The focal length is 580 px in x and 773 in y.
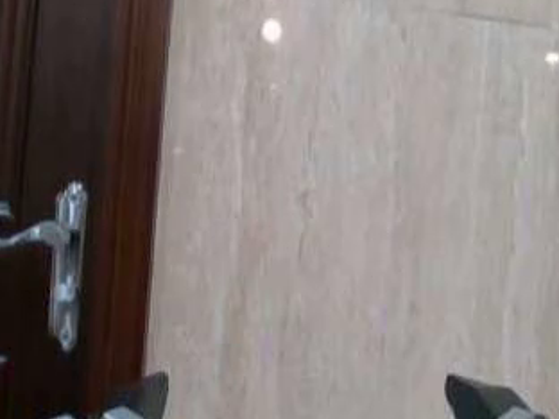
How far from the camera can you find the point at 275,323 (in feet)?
1.920

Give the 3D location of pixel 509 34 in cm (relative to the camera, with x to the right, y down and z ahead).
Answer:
(24.0, -13.6, 59.5)

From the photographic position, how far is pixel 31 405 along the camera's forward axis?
2.226 ft

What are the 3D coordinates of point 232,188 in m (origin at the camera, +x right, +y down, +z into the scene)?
(-0.047, -0.016, 0.587)

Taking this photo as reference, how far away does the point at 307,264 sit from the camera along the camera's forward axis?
58.7 centimetres

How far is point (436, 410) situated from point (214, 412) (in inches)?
8.87

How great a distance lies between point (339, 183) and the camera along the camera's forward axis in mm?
589

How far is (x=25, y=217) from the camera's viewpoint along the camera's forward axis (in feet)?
2.239

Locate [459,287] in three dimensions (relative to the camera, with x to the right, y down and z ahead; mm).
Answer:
(185, 59, 588)

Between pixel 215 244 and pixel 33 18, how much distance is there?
0.318m

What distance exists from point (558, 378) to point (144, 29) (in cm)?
49.4

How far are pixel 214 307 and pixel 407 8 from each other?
0.304 meters

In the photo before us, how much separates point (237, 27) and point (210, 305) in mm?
214

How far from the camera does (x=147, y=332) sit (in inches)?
22.55

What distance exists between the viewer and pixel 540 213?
0.591m

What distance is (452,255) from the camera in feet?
1.932

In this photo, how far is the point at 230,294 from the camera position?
585 mm

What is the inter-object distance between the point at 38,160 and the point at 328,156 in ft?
1.142
